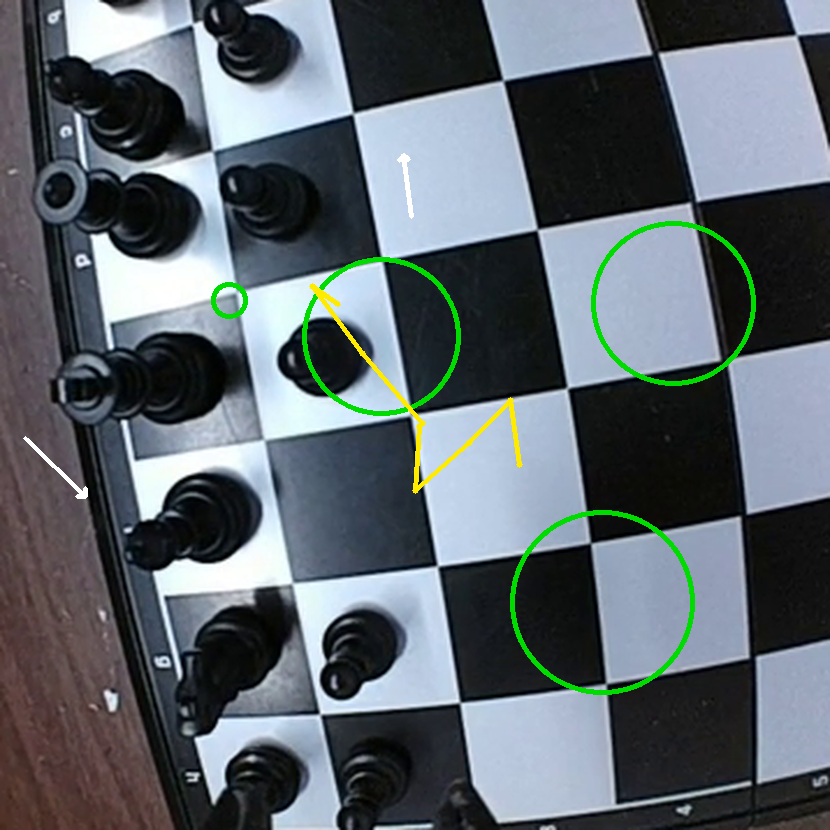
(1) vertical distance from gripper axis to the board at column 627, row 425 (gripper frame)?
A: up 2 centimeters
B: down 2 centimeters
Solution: A
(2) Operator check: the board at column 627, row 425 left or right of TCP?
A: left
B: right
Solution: B
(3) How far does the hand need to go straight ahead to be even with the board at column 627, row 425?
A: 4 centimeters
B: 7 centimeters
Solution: B
